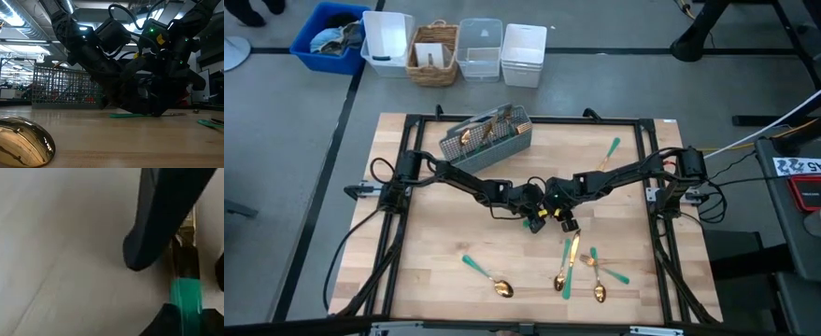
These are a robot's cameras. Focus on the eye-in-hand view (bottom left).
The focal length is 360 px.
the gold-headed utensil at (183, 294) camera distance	10 cm
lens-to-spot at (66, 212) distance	10 cm
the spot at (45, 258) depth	10 cm
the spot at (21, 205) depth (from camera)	10 cm
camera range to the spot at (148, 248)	10 cm
